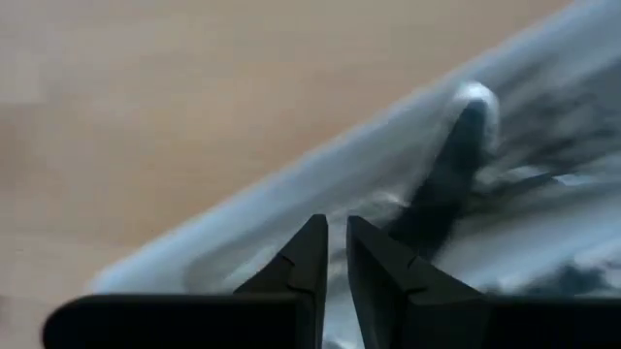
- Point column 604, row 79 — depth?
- around 12.4cm
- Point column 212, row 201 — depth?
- around 18.6cm
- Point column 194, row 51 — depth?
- around 18.8cm
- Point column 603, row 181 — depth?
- around 12.2cm
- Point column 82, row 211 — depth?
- around 21.8cm
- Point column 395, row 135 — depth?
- around 15.3cm
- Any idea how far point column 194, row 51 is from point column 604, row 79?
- around 20.0cm
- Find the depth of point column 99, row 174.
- around 21.3cm
